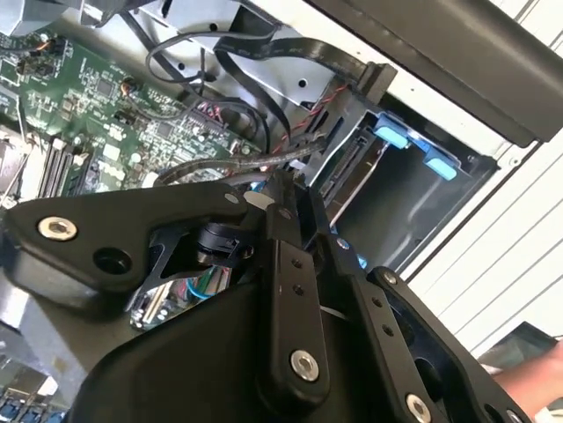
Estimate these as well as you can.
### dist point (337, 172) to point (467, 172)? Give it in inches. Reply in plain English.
Looks like 2.6 inches.

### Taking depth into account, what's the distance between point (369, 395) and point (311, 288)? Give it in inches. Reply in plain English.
I'd say 1.0 inches.

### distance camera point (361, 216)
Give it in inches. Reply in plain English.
Roughly 11.2 inches.

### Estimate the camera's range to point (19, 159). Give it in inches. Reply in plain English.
Roughly 12.9 inches from the viewpoint.

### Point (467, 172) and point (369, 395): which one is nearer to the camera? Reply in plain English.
Point (369, 395) is nearer the lens.

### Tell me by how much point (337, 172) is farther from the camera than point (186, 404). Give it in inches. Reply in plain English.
That's about 5.2 inches.

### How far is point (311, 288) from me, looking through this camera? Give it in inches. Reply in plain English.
It's roughly 3.4 inches from the lens.

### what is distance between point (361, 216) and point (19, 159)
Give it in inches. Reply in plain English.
approx 12.6 inches

